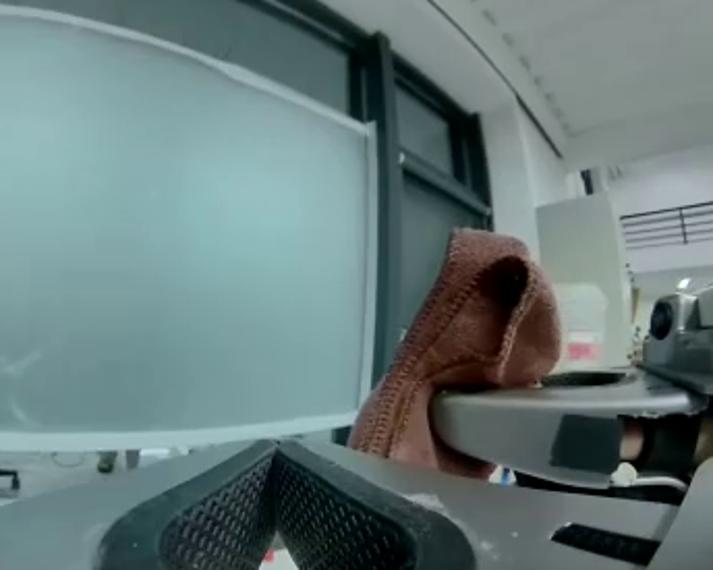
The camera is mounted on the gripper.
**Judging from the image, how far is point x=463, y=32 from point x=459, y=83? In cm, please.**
Approx. 34.1 centimetres.

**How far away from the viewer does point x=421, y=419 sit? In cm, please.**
Approx. 13.6 centimetres.

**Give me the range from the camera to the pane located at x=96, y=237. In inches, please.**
Approx. 23.6 inches.

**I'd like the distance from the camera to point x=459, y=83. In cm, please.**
Approx. 179.9 centimetres.

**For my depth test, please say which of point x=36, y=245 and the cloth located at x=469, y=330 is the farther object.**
Point x=36, y=245.

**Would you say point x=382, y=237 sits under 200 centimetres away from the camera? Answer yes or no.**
Yes.

